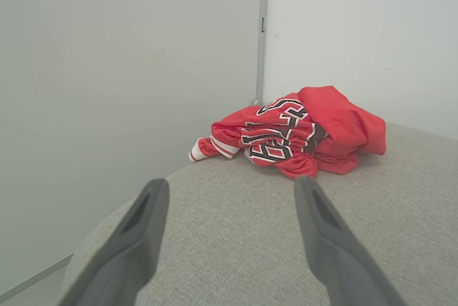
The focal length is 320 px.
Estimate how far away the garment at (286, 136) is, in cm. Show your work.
Actual size ≈ 9.5 cm
Opposite edges: (284, 97), (289, 177)
Size in pixels = √((289 - 284)² + (177 - 97)²) = 80 px
Distance from the camera = focal length × actual size / size in pixels = 320 × 9.5 / 80 = 38.0 cm
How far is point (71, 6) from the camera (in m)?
0.474
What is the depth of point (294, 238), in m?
0.291
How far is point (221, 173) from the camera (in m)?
0.396
